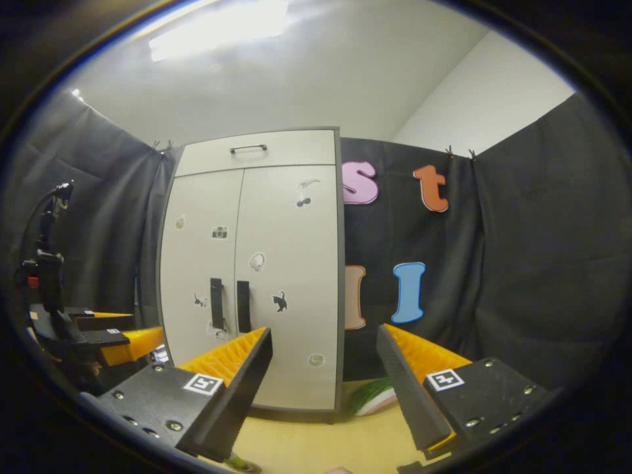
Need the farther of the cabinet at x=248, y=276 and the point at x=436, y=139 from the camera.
The point at x=436, y=139
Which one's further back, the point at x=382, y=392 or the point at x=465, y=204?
The point at x=465, y=204
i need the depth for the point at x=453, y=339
31.3 inches
